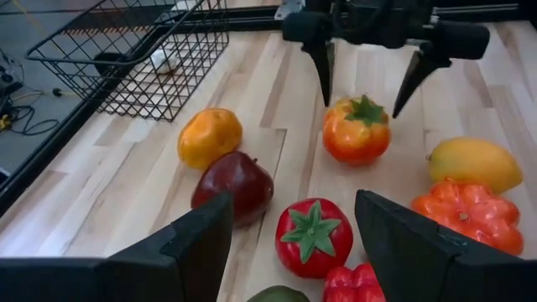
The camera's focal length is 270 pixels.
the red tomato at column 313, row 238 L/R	Right.
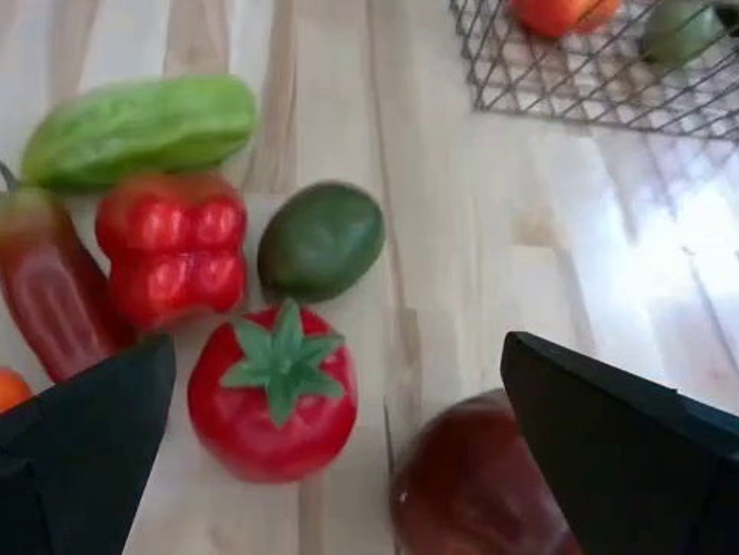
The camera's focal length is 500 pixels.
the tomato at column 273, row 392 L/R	Left.
